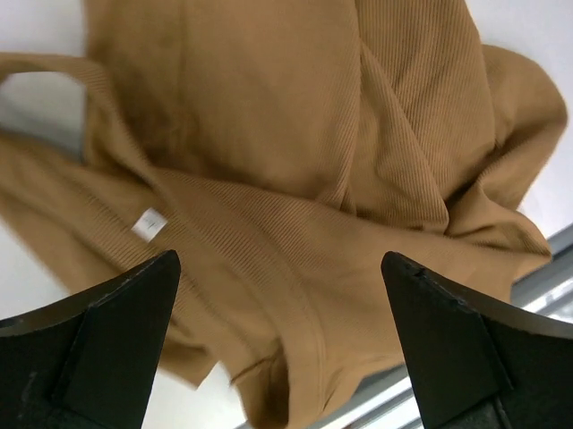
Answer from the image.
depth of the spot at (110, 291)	0.10 metres
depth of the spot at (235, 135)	0.18 metres
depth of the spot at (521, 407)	0.07 metres
